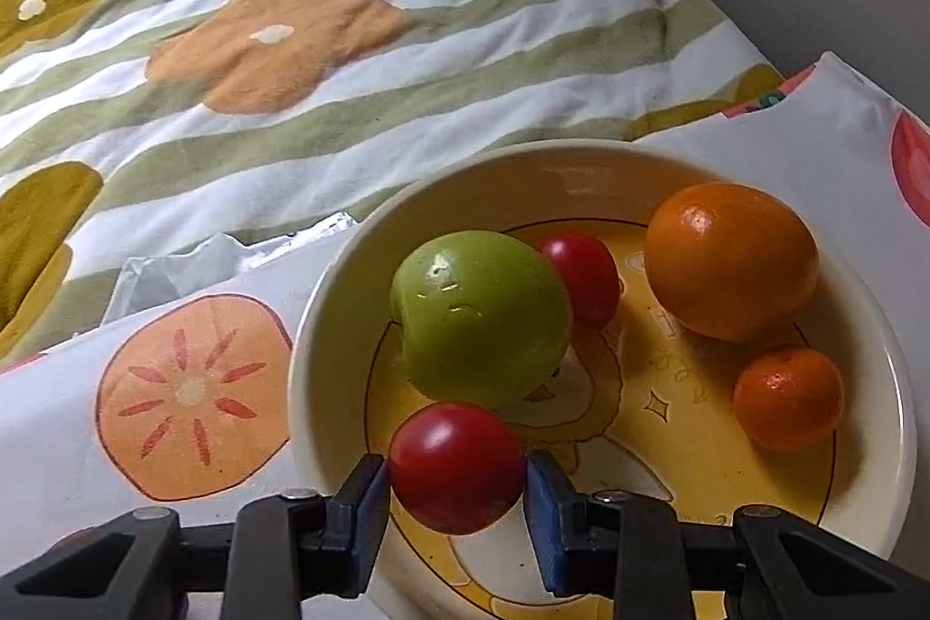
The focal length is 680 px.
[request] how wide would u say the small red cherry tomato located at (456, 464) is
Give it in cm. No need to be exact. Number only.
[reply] 3
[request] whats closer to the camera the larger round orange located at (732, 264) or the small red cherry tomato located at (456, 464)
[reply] small red cherry tomato
